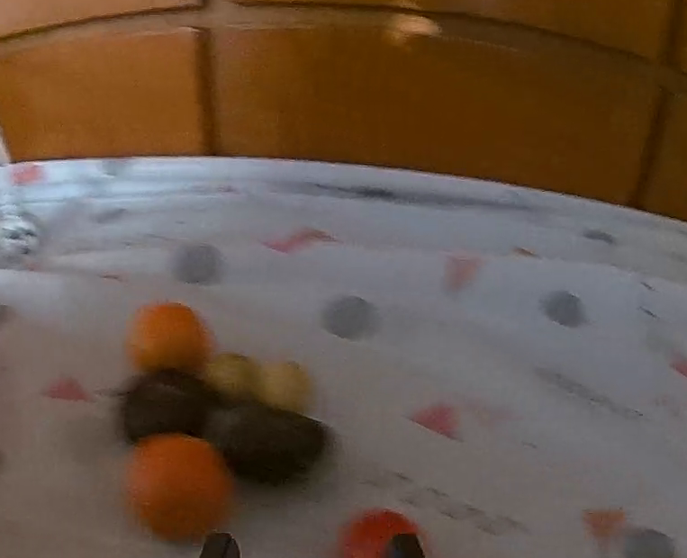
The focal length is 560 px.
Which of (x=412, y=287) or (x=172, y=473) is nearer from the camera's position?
(x=172, y=473)

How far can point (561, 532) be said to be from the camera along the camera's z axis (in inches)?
7.83

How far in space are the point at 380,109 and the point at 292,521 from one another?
0.347 meters

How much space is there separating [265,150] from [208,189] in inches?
2.38

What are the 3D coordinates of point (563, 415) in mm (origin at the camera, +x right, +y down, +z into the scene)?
(113, 65, 260)

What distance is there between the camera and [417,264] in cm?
33.3

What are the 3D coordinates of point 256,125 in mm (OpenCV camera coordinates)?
(-72, -134, 462)

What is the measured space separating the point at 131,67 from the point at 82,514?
0.382m

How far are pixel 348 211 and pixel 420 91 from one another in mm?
122

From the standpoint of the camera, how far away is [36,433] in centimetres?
21.7

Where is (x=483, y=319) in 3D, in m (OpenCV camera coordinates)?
(0.082, 0.022, 0.320)

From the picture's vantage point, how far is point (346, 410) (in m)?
0.253

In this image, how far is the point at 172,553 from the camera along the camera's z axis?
0.177 metres

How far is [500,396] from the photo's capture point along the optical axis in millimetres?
268

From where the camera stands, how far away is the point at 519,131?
44.5 cm

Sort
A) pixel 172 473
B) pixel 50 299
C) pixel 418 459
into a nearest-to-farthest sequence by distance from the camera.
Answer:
pixel 172 473
pixel 418 459
pixel 50 299

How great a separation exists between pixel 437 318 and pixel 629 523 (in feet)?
0.516

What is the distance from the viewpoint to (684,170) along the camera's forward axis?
0.439 meters

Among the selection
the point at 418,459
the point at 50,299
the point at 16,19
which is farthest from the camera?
the point at 16,19

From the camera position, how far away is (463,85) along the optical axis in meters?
0.431

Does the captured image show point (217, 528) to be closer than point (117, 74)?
Yes

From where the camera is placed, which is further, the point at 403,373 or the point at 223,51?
the point at 223,51

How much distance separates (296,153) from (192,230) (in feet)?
0.422
